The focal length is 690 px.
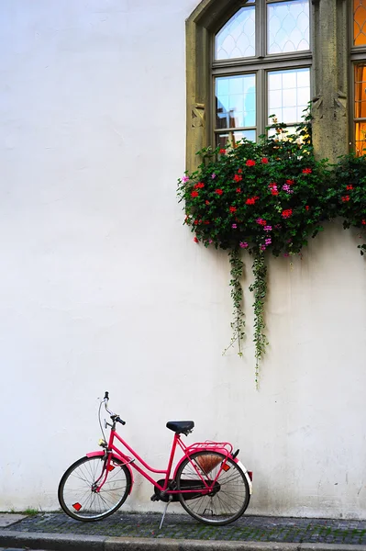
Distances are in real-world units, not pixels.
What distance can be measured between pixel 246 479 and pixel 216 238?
240 cm

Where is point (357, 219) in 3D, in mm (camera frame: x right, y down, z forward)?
(1670, -532, 6656)

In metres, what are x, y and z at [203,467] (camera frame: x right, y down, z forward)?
(0.20, 1.86, 6.73)

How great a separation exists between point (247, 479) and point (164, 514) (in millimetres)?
862

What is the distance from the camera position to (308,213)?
6.71 m

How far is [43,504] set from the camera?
7.44 m

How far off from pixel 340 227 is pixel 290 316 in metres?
1.03

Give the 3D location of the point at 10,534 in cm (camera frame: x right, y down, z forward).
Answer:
(-162, 243, 653)

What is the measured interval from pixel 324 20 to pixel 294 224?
2.21 meters

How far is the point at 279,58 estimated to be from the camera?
7.50 meters

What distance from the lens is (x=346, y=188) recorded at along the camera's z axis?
6652 mm

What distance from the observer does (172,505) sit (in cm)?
714

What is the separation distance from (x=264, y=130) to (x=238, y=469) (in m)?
3.52

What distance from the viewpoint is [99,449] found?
7.39 metres

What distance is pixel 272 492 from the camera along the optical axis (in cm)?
692

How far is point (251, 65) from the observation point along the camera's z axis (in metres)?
7.62

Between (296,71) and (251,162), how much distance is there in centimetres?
138

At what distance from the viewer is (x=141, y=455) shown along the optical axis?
23.9ft
